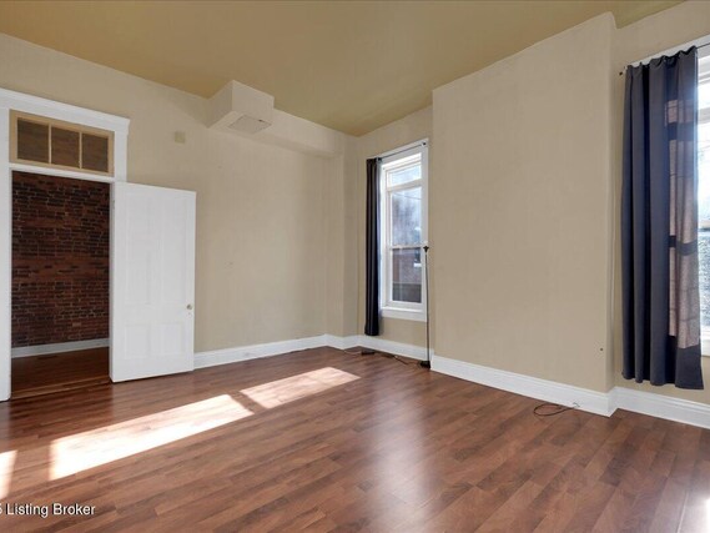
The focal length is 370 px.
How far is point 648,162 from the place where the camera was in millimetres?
2998

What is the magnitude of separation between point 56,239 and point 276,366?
13.3 feet

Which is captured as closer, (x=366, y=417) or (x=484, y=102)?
(x=366, y=417)

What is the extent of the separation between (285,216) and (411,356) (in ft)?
8.60

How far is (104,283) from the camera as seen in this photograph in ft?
19.9

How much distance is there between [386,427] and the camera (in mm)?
2837

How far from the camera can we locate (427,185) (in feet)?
15.9

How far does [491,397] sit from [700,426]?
149 centimetres

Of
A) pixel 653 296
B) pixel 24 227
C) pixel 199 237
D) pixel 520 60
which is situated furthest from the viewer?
pixel 24 227

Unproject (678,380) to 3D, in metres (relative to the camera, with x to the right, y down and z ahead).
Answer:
(2.40, 0.84, 2.79)

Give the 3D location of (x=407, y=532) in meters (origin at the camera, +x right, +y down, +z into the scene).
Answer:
(0.24, 1.22, 1.71)

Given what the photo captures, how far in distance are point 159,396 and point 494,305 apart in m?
3.37

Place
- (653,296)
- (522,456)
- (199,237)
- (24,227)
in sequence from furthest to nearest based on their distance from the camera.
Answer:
(24,227), (199,237), (653,296), (522,456)

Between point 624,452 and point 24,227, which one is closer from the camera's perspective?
point 624,452

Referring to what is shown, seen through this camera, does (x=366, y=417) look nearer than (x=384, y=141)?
Yes

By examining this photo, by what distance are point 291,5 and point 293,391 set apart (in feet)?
11.1

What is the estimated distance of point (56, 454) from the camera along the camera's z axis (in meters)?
2.40

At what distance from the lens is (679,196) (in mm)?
2797

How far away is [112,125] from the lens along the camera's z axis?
3.91 m

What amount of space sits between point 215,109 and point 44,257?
3598 mm

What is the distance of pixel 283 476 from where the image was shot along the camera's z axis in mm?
2171

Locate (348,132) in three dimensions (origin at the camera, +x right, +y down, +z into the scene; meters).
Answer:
(-0.10, -2.04, 5.73)

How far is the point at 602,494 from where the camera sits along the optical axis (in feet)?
6.58
